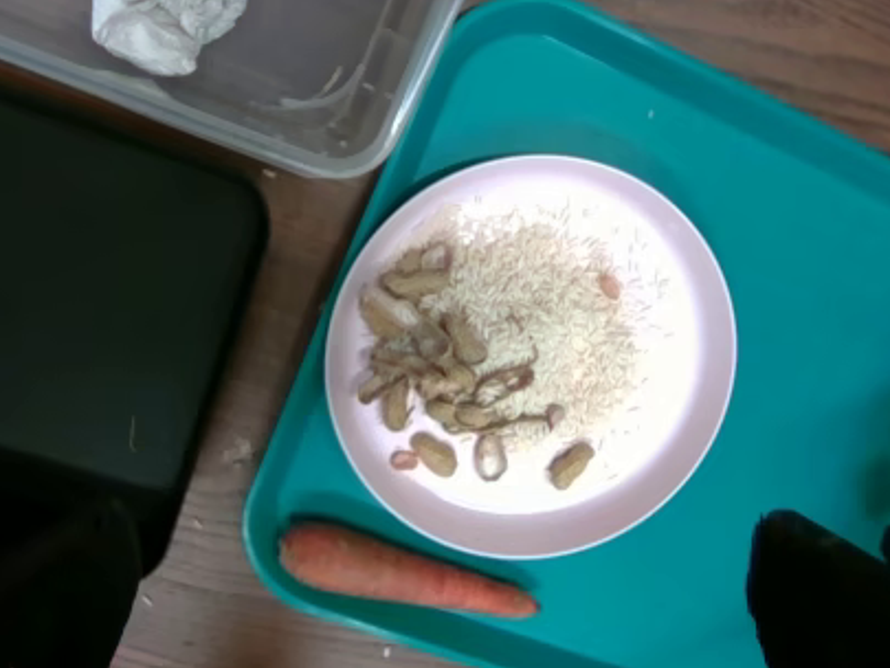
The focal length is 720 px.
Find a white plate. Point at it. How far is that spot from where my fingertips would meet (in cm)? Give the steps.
Where the fingertips would meet: at (438, 538), depth ≈ 9.5 cm
White plate: at (524, 524), depth ≈ 34.3 cm
Ahead = object depth - fingertip depth = 34.3 - 9.5 = 24.8 cm
Right of the fingertips ≈ 3.9 cm
Down from the fingertips ≈ 8.1 cm
Distance = sqrt(ahead^2 + right^2 + down^2) = sqrt(24.8^2 + 3.9^2 + 8.1^2) = 26.4 cm
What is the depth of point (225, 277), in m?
0.315
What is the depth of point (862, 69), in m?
0.334
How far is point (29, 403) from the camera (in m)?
0.315
